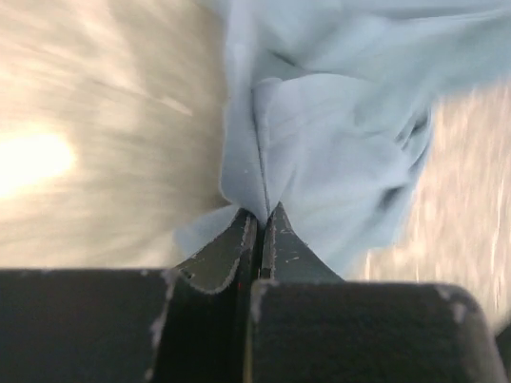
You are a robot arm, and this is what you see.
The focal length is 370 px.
- side offset from the jaws to the grey-blue t-shirt at (341, 95): right 6 centimetres
- the grey-blue t-shirt at (341, 95) forward separation from the jaw tips along the gripper's pointing direction: 19 centimetres
